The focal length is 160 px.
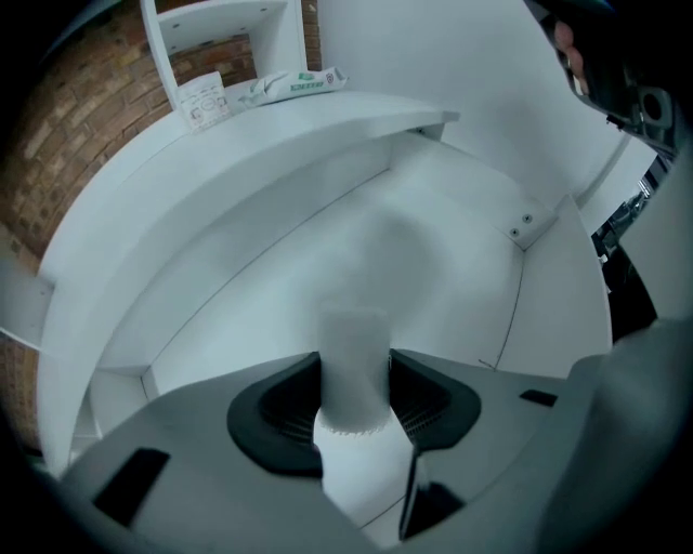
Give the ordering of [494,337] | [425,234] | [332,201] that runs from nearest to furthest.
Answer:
[494,337] < [425,234] < [332,201]

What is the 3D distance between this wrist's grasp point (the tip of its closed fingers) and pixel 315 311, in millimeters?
63

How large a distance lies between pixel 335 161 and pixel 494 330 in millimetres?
267

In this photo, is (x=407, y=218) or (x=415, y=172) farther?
(x=415, y=172)

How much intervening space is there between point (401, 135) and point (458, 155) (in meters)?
0.10

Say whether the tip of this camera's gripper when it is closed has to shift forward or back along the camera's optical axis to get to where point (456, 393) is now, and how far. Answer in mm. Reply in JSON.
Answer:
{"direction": "back", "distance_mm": 64}

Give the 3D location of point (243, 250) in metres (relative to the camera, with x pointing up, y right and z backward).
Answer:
(0.027, -0.113, -0.159)

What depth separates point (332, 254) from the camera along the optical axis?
183 mm

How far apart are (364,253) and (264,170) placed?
0.14 metres

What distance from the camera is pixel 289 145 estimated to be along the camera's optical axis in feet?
0.20

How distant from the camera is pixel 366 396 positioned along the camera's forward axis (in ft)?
0.25

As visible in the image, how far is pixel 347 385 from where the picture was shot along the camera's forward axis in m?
0.08

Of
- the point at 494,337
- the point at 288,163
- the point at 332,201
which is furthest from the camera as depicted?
the point at 332,201

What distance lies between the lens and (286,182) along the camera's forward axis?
0.15m

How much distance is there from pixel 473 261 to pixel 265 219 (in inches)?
9.80

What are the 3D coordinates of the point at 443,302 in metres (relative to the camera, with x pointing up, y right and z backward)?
(-0.028, 0.100, -0.155)

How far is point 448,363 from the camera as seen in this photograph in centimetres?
6.8

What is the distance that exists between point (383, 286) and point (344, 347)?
0.10 m

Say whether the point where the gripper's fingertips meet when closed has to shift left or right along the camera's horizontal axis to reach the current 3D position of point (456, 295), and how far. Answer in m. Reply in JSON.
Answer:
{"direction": "right", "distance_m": 0.109}

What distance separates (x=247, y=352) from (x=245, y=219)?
0.13 m

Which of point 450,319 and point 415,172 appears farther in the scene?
point 415,172

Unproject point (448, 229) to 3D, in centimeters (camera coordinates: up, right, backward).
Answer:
(6.2, 13.7, -19.7)

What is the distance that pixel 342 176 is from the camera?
0.664 ft

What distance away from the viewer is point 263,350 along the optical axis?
138 mm

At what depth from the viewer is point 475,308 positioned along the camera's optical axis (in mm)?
149

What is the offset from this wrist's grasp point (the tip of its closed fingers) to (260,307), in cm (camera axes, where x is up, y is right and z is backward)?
(2.0, -9.8, -4.6)
